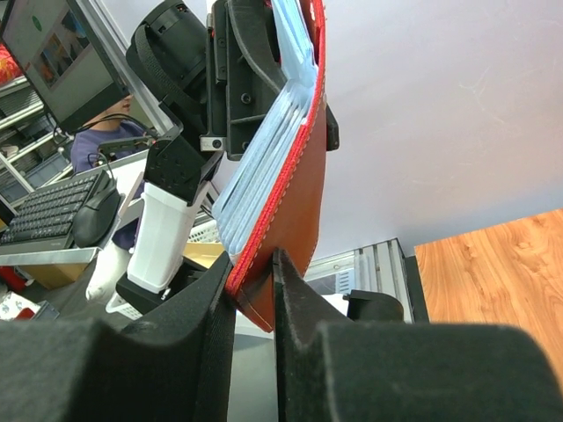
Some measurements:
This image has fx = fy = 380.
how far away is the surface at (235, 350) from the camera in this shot 721 millimetres
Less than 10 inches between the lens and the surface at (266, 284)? Yes
